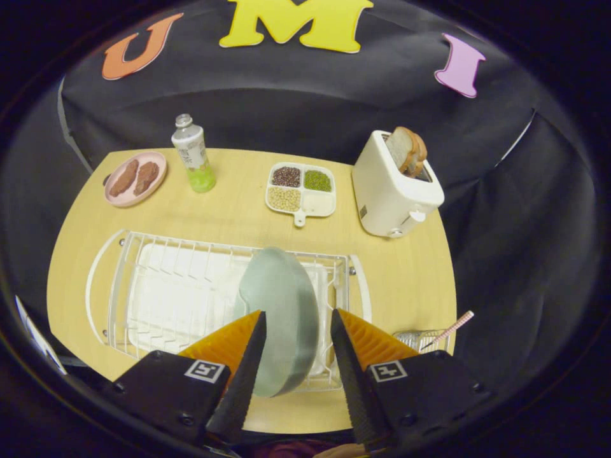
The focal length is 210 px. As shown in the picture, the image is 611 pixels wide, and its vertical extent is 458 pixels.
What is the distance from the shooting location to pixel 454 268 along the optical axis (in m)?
0.737

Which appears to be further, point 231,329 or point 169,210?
point 169,210

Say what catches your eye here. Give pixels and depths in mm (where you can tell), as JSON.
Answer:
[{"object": "basket", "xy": [419, 338], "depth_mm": 303}, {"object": "plate", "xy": [282, 299]}, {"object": "dish rack", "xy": [142, 299], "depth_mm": 271}]

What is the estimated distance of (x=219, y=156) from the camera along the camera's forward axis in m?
0.516

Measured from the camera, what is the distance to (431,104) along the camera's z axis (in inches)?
15.92

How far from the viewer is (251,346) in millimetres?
92

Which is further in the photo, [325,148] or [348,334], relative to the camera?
[325,148]

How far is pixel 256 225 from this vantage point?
415 millimetres

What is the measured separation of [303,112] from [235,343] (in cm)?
60.4

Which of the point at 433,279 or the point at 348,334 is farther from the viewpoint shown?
the point at 433,279

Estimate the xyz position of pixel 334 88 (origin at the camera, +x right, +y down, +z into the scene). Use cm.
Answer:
(7.9, -42.9, 41.1)

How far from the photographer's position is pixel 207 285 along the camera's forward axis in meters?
0.324

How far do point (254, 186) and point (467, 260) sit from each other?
0.888m

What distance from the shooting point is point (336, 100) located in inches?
17.67

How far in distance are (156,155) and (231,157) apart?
0.814 ft

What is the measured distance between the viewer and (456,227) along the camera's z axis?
0.776 m

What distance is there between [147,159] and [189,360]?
2.170ft

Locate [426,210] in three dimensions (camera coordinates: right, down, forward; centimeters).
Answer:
(23.7, -4.2, 35.2)
